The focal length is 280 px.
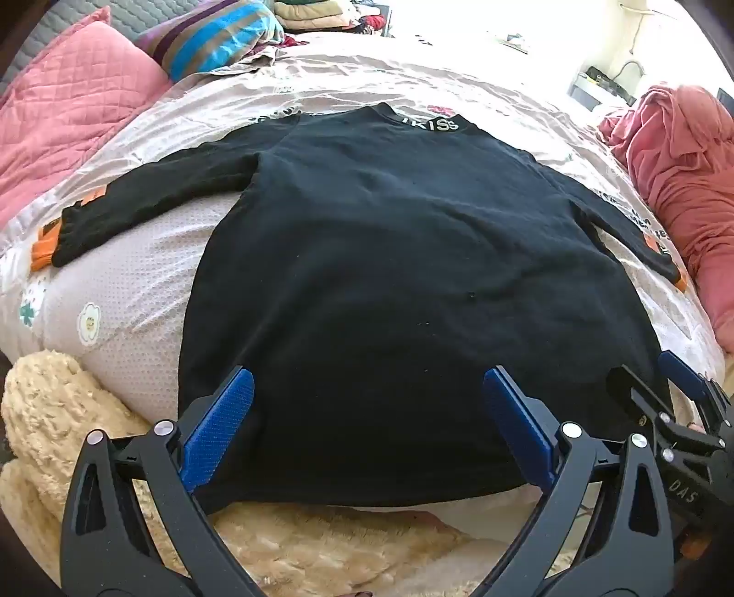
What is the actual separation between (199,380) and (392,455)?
11.7 centimetres

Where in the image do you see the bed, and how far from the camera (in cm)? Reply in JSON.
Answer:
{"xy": [137, 294], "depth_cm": 16.5}

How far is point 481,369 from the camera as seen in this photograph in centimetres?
16.1

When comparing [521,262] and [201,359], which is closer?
[201,359]

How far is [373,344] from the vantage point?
0.162m

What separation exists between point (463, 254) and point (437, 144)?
208 mm

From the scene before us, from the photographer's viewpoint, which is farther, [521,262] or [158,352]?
[521,262]

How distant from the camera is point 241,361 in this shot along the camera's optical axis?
146mm

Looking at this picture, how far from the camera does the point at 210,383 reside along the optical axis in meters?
0.137

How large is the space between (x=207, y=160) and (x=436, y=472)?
0.349 m

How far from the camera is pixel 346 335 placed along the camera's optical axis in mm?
163

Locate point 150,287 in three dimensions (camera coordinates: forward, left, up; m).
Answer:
(0.169, 0.164, 0.004)

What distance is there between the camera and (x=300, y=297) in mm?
170

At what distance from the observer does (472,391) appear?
0.508 ft

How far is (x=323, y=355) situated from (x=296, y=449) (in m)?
0.056

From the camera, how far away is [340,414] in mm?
143

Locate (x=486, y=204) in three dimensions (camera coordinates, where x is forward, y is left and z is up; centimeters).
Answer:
(26.7, -12.5, 9.2)

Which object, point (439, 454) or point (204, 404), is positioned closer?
point (204, 404)
